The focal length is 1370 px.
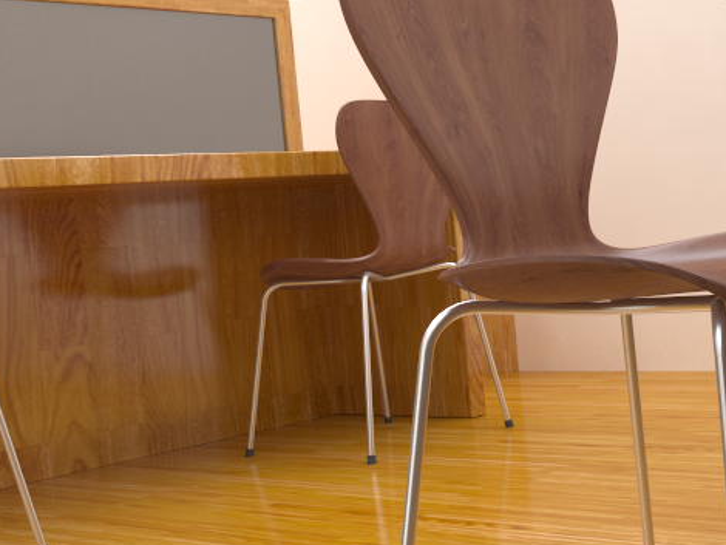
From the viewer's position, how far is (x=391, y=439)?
9.43 feet

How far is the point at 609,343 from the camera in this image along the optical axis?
12.1 ft

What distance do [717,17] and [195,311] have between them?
148cm

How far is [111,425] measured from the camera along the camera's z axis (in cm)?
294

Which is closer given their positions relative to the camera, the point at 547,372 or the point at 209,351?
the point at 209,351

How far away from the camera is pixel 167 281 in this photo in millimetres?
3057

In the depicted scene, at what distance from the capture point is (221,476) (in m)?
2.63

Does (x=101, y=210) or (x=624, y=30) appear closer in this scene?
(x=101, y=210)

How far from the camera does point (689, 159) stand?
137 inches

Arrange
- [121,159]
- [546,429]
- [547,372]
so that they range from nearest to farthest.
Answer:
[121,159] < [546,429] < [547,372]

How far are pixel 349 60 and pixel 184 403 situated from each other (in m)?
1.61

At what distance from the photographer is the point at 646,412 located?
2861 millimetres

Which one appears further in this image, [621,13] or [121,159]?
[621,13]

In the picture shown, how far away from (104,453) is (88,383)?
150 mm

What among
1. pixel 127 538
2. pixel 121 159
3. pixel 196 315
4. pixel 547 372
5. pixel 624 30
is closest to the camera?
pixel 127 538

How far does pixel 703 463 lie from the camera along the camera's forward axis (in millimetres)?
2226

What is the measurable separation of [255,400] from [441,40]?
5.58 feet

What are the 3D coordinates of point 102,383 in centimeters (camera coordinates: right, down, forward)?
(-54, 23, 293)

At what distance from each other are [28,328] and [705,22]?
179 centimetres

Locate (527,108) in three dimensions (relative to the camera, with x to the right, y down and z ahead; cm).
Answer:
(16, -16, 130)

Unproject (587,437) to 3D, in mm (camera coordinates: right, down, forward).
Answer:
(435, 320, 2621)

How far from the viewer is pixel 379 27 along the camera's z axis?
117cm

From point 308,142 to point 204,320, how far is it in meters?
1.49
